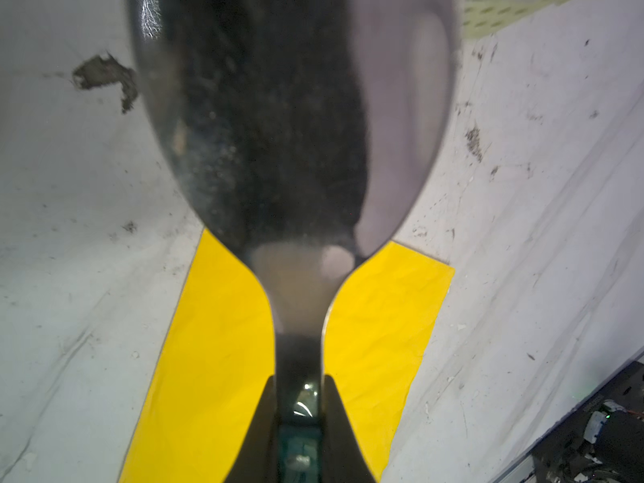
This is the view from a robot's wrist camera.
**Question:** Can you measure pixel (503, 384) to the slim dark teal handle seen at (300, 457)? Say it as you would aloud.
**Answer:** Thirty centimetres

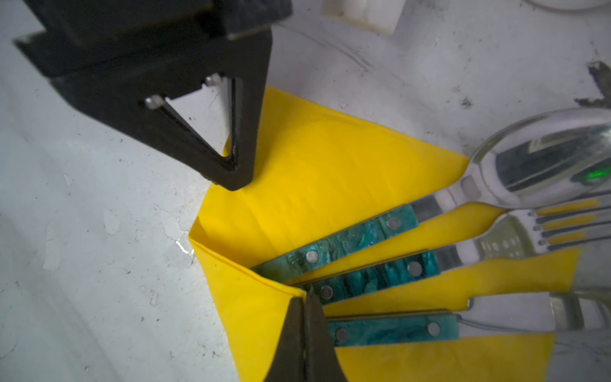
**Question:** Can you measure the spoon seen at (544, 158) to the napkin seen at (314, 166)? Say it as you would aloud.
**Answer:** Eleven centimetres

